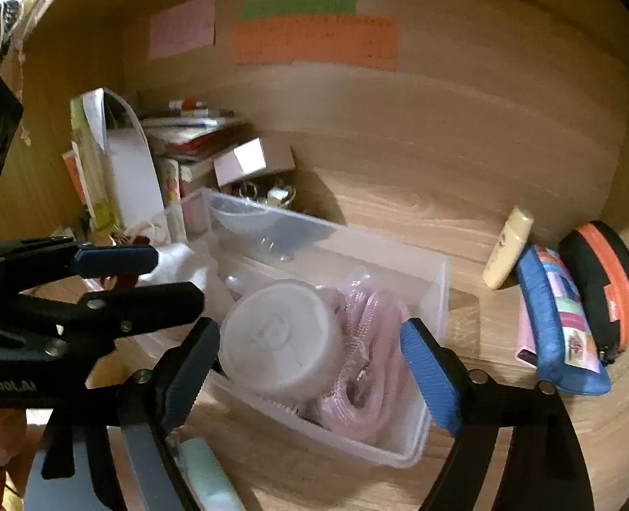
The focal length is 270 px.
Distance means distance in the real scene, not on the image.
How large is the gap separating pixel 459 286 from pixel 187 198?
1.033 ft

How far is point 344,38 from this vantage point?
218 mm

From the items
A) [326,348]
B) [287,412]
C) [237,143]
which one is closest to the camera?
[287,412]

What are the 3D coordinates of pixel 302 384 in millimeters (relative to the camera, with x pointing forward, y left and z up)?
(121, 6, -63)

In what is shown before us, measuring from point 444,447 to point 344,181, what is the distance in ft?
0.988

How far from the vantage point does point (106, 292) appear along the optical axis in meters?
0.075

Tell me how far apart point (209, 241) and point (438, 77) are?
0.315 meters

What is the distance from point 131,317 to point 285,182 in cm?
26.9

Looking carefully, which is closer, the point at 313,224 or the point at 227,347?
the point at 227,347

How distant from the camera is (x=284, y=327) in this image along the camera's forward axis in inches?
5.54

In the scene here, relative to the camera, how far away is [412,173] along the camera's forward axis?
11.28 inches

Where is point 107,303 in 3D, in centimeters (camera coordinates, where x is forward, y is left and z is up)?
(7.1, 7.2, -1.7)

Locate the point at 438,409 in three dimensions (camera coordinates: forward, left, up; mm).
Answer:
(71, -41, -51)

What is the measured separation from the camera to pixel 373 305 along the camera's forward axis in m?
0.170

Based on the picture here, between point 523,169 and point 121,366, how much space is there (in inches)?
17.93

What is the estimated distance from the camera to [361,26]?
0.203 m

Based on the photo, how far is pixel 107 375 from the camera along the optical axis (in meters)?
0.164

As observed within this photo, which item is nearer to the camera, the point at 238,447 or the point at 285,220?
the point at 238,447

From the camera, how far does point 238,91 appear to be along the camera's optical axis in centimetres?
29.4

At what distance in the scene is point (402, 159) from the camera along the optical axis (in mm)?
281

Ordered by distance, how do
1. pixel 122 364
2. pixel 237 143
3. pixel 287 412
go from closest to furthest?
pixel 287 412 < pixel 122 364 < pixel 237 143

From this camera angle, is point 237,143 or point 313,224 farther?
point 237,143

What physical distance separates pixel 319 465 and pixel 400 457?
0.260ft
